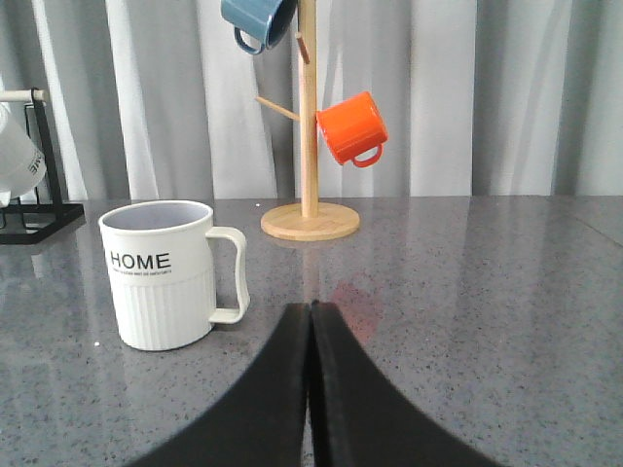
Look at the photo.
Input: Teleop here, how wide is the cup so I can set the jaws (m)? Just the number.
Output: 0.100
